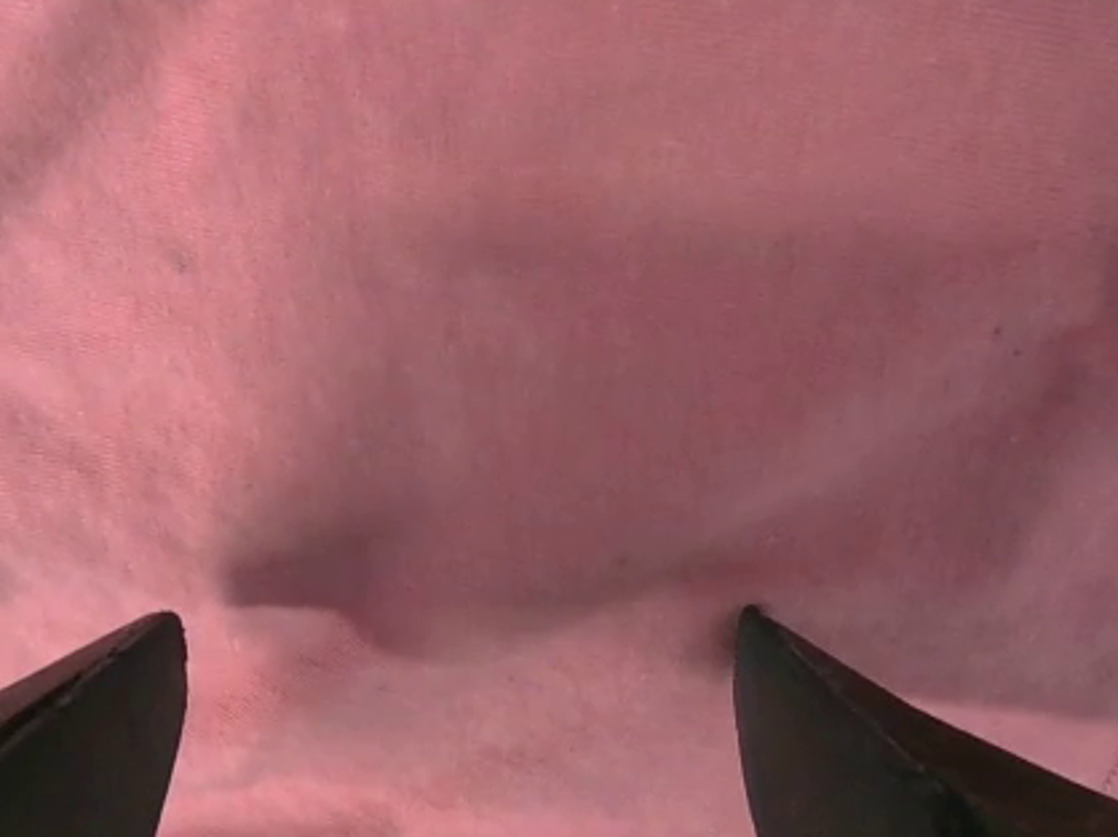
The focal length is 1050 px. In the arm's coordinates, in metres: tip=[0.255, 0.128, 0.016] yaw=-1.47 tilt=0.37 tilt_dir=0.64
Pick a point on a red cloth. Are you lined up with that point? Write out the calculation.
Red cloth: pixel (450, 287)
Where the gripper would land: (466, 609)
Gap right in the picture: about -0.001 m
Gap up in the picture: about 0.049 m
Picture right, in the arm's axes = (cos(yaw), sin(yaw)) = (cos(-1.47), sin(-1.47)) = (0.101, -0.995)
Picture up, in the arm's axes = (-sin(yaw), cos(yaw)) = (0.995, 0.101)
Move = gap right * picture right + gap up * picture up = -0.001 * (0.101, -0.995) + 0.049 * (0.995, 0.101) = (0.049, 0.006) m
Goal = tip + move = (0.255, 0.128) + (0.049, 0.006) = (0.304, 0.134) m
Length of the move = sqrt(0.049^2 + 0.006^2) = 0.049 m
Lined up (within 0.02 m)? 0.049 >= 0.02, so no
